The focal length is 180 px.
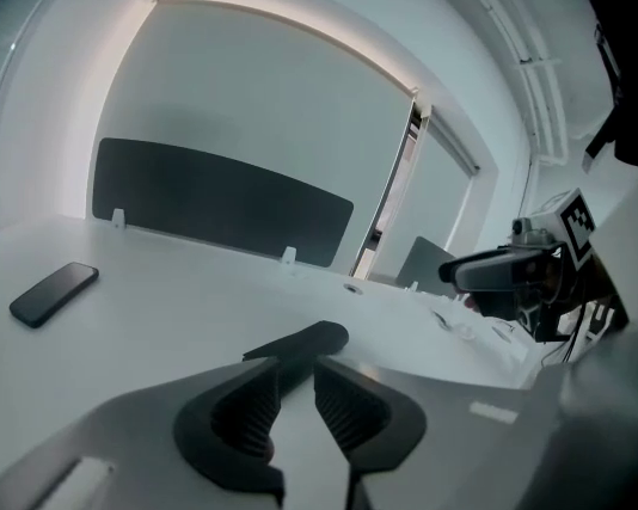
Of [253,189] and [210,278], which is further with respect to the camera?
[253,189]

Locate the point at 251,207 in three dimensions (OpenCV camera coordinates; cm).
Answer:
(-18.6, -13.6, 47.5)

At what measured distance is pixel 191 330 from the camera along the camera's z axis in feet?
0.616

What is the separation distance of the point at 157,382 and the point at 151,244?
38.7cm

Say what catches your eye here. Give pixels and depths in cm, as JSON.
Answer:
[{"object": "case", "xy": [306, 342], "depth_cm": 22.8}]

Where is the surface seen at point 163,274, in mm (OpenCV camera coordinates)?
(-290, 31, 264)

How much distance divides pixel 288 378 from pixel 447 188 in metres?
1.481

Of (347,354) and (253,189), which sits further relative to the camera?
(253,189)

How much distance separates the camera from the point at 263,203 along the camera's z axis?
0.483m

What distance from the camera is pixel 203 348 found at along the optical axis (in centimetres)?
17.2

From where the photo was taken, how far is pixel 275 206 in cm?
49.7

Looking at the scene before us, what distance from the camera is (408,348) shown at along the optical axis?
34.5 centimetres

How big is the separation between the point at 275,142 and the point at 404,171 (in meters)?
0.757

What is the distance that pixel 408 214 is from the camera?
1.043 metres

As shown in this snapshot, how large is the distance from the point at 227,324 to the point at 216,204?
35.2 centimetres

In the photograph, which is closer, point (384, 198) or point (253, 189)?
point (253, 189)

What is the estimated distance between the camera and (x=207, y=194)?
0.420 meters

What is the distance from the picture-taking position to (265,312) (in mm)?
293
